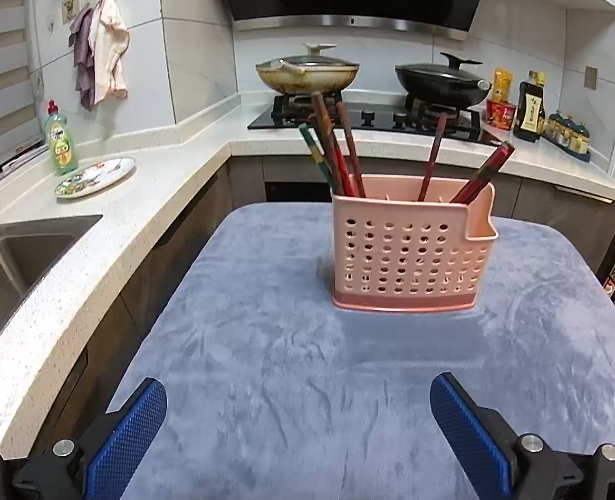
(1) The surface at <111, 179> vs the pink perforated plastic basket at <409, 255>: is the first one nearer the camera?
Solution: No.
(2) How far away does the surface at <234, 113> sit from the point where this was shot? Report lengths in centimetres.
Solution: About 108.9 centimeters.
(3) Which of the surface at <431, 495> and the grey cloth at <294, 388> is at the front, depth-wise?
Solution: The surface at <431, 495>.
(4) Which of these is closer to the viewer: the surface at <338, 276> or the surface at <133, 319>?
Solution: The surface at <338, 276>.
